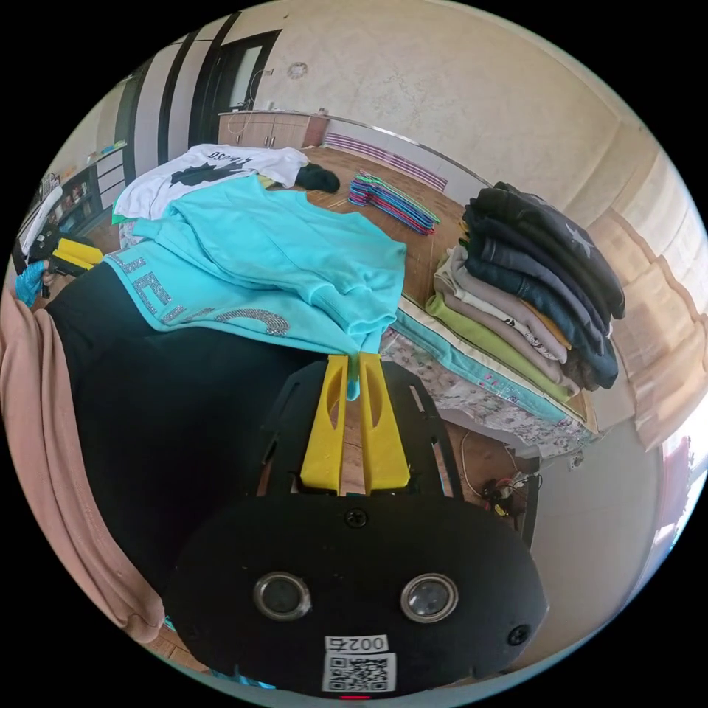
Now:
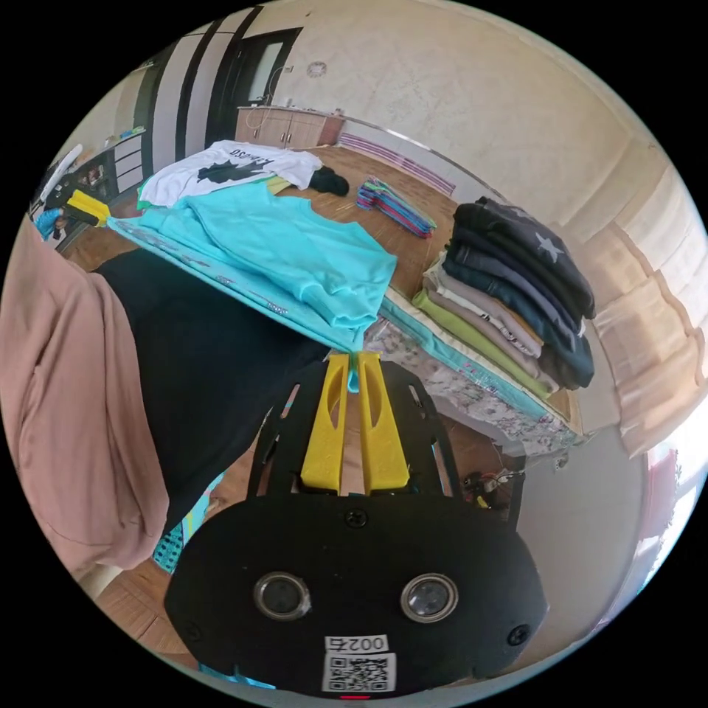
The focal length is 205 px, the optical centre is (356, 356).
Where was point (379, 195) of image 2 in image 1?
[374, 189]
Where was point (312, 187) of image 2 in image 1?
[299, 185]
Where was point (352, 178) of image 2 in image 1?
[342, 175]
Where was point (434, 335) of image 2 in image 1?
[452, 346]
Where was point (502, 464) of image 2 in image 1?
[516, 467]
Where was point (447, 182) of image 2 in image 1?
[438, 177]
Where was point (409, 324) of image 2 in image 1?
[423, 336]
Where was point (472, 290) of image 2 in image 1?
[496, 292]
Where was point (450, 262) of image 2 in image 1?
[475, 259]
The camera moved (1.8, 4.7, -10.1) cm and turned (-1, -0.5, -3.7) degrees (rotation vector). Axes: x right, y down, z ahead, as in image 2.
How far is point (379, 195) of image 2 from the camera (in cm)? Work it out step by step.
Match in image 1: (374, 189)
Lens distortion: too large to triangulate
Depth by eye ≈ 76.6 cm
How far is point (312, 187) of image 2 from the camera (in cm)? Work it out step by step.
Match in image 1: (299, 185)
Lens distortion: too large to triangulate
Depth by eye ≈ 74.7 cm
